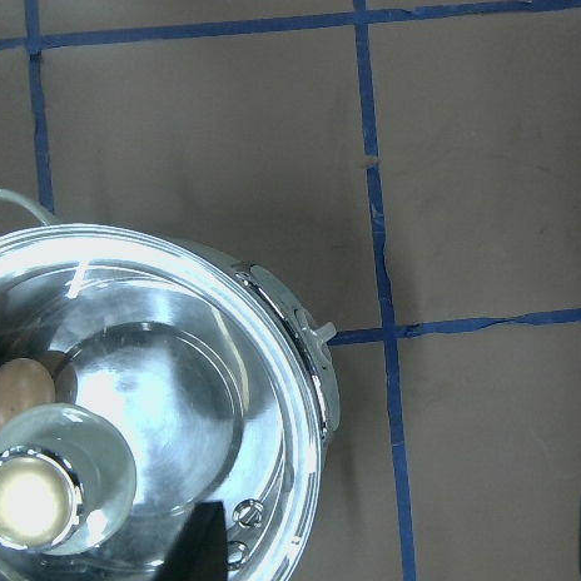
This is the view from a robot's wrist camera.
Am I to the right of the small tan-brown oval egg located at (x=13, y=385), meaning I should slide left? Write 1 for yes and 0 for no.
1

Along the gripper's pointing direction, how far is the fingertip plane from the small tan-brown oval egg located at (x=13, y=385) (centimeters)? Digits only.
19.1

